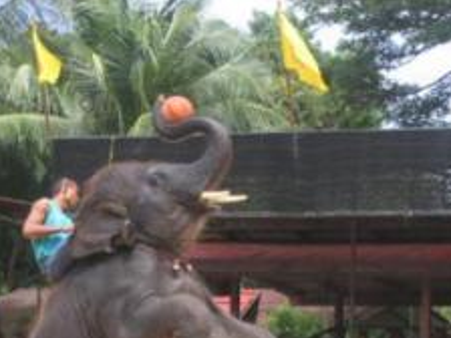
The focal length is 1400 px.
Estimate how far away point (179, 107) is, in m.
7.555
